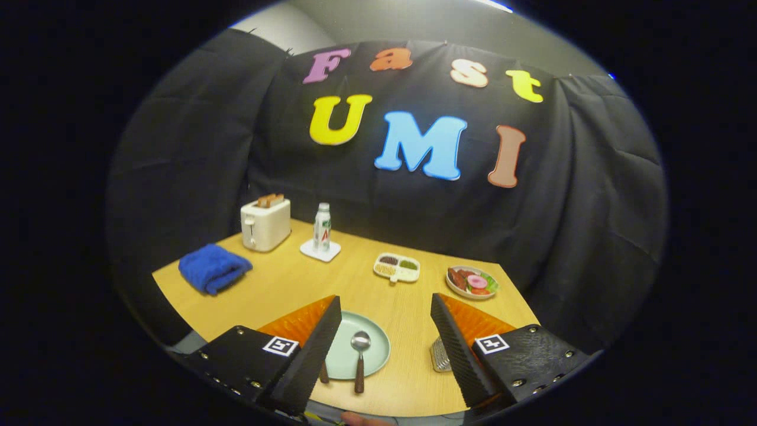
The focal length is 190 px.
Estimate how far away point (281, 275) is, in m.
0.509
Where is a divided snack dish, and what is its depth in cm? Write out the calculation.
Location: (397, 267)
Edges: (373, 263), (419, 274)
Apparent span = √((419 - 373)² + (274 - 263)²) = 47 px
True span ≈ 16.6 cm
Depth = focal length · true span / apparent span = 190 · 16.6 / 47 = 67.1 cm
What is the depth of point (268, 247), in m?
0.614
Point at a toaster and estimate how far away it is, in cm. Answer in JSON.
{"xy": [265, 224], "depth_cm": 58.3}
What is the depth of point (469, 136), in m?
0.682
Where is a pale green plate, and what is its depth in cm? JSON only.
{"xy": [379, 347], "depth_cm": 30.9}
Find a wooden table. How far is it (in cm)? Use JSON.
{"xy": [284, 284], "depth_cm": 47.1}
